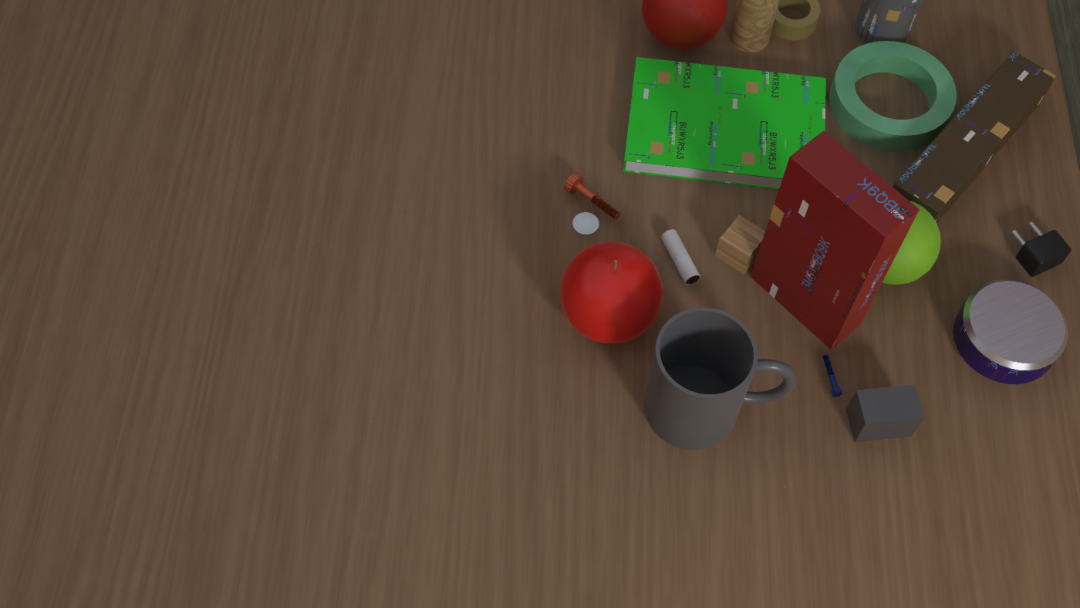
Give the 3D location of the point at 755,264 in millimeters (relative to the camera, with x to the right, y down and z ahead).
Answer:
(182, -34, 1040)

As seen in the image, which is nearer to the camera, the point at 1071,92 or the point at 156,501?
the point at 156,501

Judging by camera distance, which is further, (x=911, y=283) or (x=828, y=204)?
(x=911, y=283)

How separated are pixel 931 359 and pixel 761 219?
190 mm

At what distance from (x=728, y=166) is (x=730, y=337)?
211 millimetres

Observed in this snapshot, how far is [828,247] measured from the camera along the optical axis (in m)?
0.940

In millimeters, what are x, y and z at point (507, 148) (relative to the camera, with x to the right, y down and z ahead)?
(-30, -142, 1124)

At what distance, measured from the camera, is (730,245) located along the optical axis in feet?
3.421

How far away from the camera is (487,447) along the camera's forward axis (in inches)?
38.49

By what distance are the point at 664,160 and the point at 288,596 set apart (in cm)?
49.2

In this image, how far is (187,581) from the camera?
92.0cm

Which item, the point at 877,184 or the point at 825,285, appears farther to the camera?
the point at 825,285

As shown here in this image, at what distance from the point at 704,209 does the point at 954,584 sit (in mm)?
378

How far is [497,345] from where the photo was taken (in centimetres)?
102.3

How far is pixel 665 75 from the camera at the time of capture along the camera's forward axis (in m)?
1.148

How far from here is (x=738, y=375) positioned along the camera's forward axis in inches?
38.19

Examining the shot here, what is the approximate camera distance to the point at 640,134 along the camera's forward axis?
3.652ft
